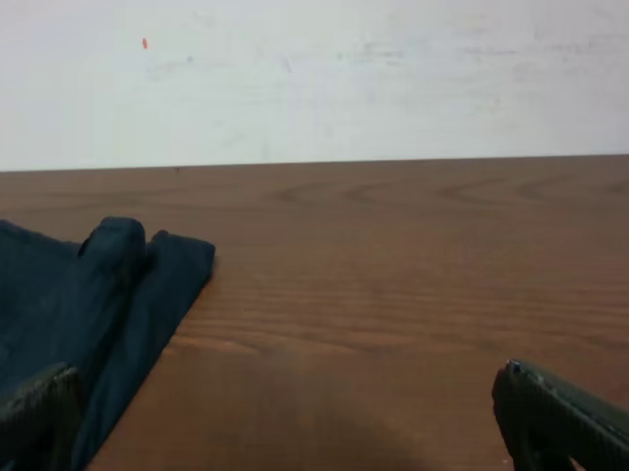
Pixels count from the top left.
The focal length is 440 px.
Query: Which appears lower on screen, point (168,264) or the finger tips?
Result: In the frame, the finger tips appear lower than point (168,264).
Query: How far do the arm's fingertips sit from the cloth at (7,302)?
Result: 33.1cm, roughly.
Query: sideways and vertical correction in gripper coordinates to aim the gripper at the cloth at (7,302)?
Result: Shift 22.1cm to the left and 12.9cm down.
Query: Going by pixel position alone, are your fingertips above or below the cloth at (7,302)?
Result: In the photo, the fingertips are below the cloth at (7,302).
